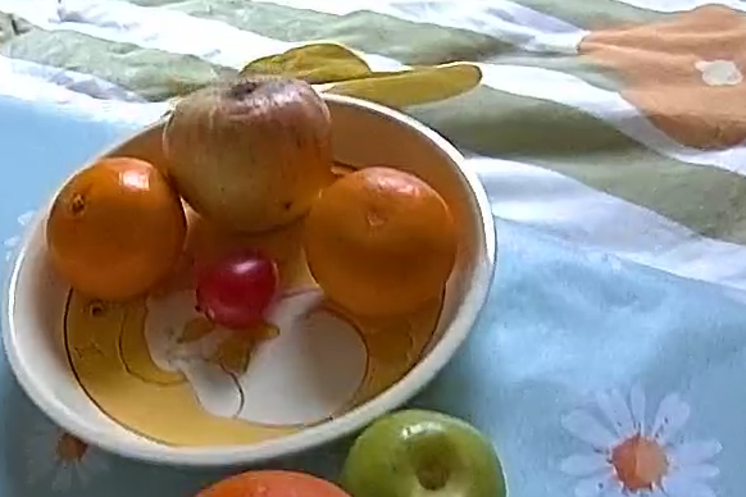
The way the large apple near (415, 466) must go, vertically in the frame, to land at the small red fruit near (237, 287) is up.
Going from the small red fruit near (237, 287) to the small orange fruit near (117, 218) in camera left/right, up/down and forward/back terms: 1.9 in to the left, 1.1 in up and 0.0 in forward.
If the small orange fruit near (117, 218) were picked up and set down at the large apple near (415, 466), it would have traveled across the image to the right.
